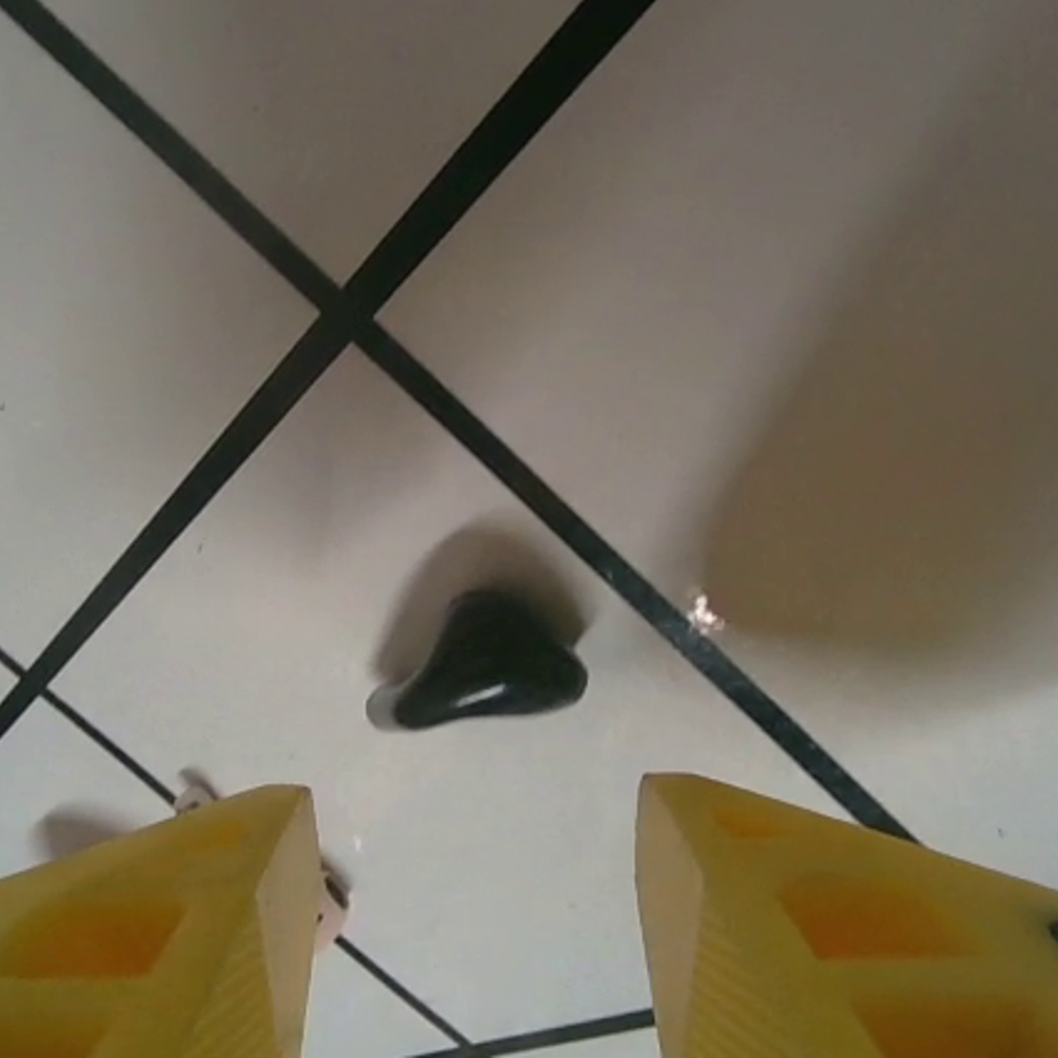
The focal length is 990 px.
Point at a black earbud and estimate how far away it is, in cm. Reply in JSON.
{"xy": [481, 660], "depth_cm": 10.4}
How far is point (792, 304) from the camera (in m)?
0.08
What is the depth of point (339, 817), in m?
0.15
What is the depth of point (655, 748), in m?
0.11
